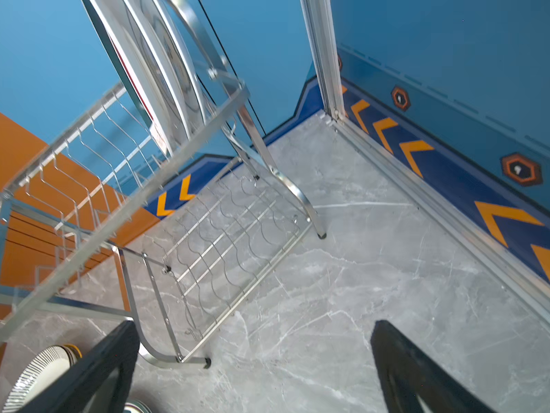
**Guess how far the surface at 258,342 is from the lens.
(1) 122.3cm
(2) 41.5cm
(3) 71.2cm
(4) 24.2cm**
2

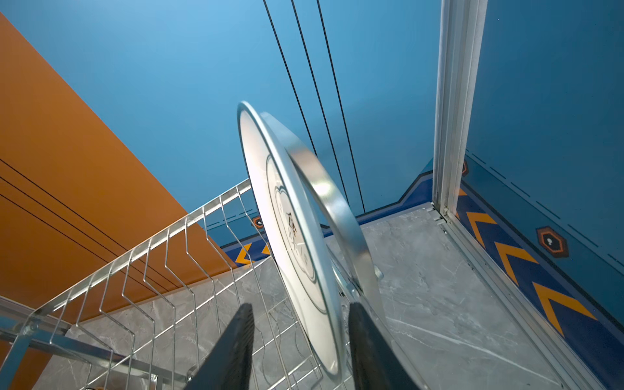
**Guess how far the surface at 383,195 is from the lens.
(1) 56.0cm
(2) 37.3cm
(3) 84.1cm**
1

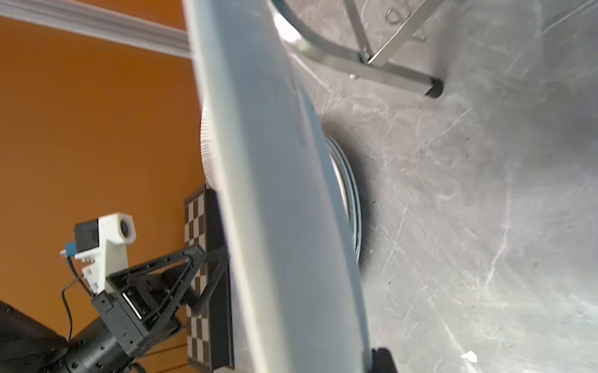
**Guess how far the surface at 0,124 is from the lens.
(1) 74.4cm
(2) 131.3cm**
1

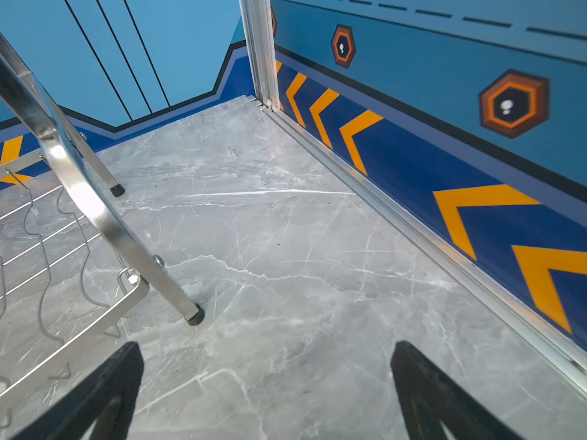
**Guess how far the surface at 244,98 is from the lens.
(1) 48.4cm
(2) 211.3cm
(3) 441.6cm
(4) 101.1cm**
1

